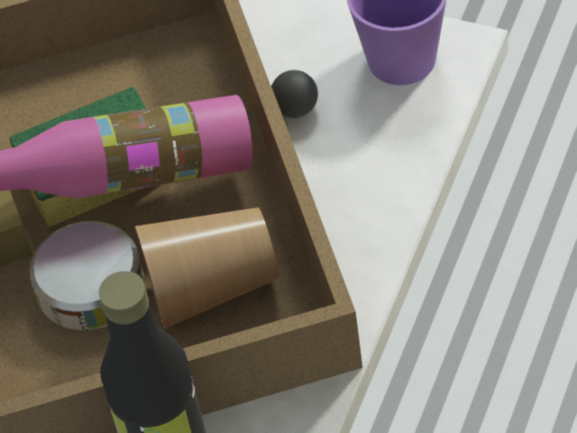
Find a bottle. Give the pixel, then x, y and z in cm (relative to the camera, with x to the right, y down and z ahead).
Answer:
(144,364), at (-9.5, 9.8, 134.2)

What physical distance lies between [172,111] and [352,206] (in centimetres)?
16.5

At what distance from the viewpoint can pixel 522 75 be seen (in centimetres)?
289.7

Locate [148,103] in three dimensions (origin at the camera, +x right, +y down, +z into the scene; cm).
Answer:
(-11.7, -9.5, 169.8)

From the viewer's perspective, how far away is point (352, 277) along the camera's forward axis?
1.575 m

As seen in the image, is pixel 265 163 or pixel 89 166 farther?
pixel 265 163

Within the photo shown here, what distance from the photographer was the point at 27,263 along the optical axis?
161.0cm

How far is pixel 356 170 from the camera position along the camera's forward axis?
5.374 ft

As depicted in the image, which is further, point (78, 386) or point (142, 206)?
point (142, 206)

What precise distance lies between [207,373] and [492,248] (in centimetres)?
129.4

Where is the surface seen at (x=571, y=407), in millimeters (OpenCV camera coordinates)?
(357, 241, 2563)

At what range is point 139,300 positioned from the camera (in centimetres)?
129.8

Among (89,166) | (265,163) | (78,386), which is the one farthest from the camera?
(265,163)

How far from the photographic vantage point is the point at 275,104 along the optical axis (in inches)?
62.58

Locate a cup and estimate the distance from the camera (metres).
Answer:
(401, 45), 1.634 metres

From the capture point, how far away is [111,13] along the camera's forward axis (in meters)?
1.721

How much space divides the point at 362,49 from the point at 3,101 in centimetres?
30.7

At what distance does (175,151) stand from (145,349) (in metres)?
0.262

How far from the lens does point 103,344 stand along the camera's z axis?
1557 mm
